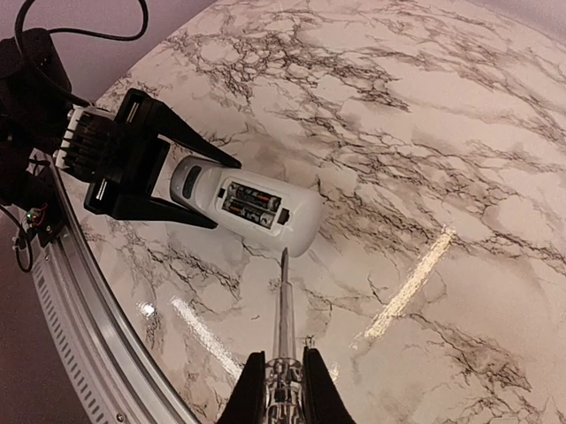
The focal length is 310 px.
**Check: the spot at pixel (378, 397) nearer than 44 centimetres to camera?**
Yes.

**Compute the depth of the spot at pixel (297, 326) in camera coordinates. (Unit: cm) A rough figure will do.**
25 centimetres or so.

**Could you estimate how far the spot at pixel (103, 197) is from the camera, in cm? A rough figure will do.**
Estimated at 21 centimetres.

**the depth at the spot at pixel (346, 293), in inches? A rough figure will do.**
10 inches from the camera.

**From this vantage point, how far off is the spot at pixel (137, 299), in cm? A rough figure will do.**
About 30 centimetres.

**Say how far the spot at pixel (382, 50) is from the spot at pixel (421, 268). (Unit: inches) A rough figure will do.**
The distance is about 12 inches.

